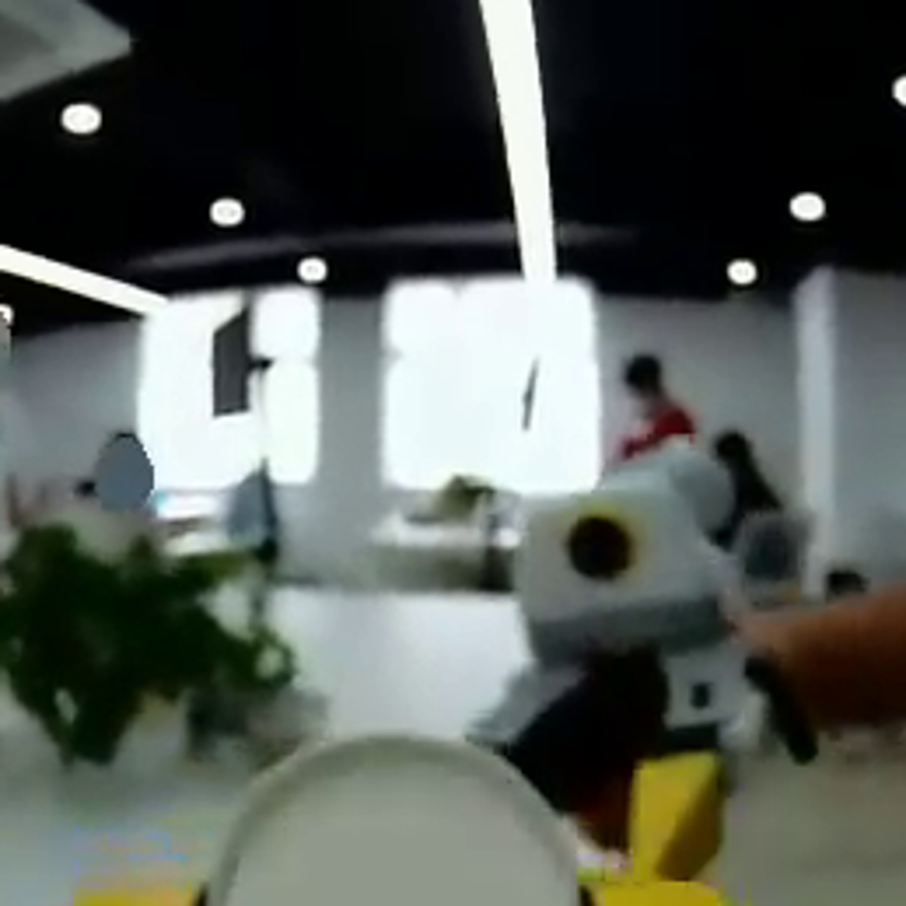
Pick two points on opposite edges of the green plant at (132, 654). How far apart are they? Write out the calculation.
Actual size ≈ 24.6 cm
Endpoints: (117, 750), (150, 543)
Apparent size = sqrt((150 - 117)^2 + (750 - 543)^2) = 210 px
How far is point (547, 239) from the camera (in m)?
4.34
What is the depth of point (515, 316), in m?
5.34
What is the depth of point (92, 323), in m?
6.13
